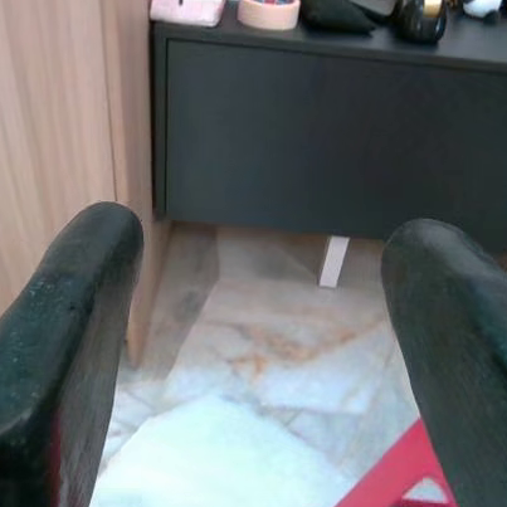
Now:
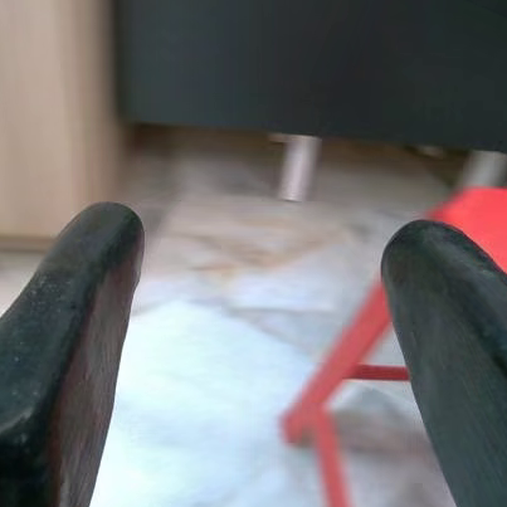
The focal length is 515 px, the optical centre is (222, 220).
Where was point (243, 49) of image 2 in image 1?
[279, 158]
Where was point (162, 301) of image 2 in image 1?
[193, 396]
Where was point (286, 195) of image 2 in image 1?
[326, 281]
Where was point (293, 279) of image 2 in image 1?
[325, 376]
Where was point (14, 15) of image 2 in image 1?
[63, 152]
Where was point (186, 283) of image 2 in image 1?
[218, 377]
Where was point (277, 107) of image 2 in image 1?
[311, 210]
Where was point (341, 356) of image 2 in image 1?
[360, 496]
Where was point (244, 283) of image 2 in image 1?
[275, 379]
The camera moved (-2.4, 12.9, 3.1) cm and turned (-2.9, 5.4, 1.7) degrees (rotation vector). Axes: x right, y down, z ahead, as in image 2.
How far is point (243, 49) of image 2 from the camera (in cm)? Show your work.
Match in image 1: (279, 158)
Lens distortion: small
With the camera's turn undone = (279, 158) rotated by (2.9, -5.4, -1.7) degrees = (228, 131)
Shift in y = 131 - 49 = 82 px
Pixels from centre = 131 - 220 = -89 px
Depth = (focal length * move down - pixels from centre * move ahead) / shift = (515 * 12.9 - (-89) * 3.1) / 82 = (6643.5 - (-275.9)) / 82 = 6919.4 / 82 = 84.4 cm
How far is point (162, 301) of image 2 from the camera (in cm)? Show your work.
Match in image 1: (193, 396)
Lens distortion: small
With the camera's turn undone = (193, 396) rotated by (2.9, -5.4, -1.7) degrees = (150, 370)
Shift in y = 370 - 301 = 69 px
Pixels from centre = 370 - 220 = 150 px
Depth = (focal length * move down - pixels from centre * move ahead) / shift = (515 * 12.9 - 150 * 3.1) / 69 = (6643.5 - 465) / 69 = 6178.5 / 69 = 89.5 cm
